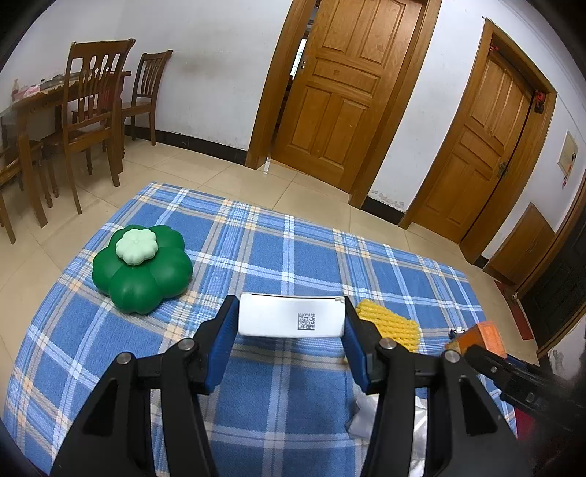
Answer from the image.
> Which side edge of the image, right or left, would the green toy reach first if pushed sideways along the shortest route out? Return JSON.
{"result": "left"}
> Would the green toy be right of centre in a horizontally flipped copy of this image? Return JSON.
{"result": "yes"}
